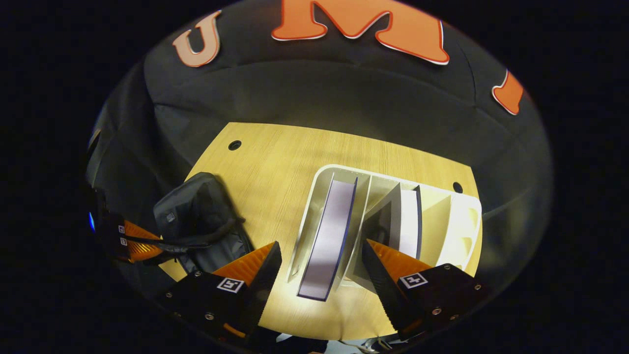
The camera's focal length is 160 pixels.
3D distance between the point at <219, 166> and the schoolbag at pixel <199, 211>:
9.0 inches.
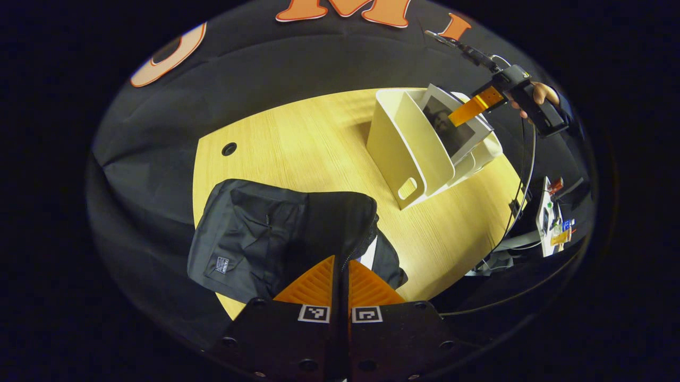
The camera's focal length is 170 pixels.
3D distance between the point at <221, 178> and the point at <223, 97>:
11.0 inches.
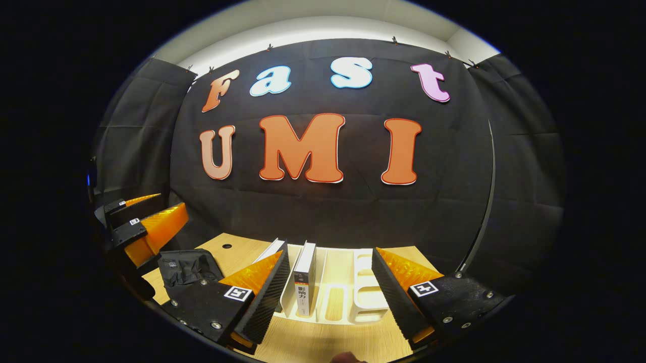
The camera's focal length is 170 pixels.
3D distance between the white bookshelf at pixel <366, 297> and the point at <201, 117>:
49.8 inches.
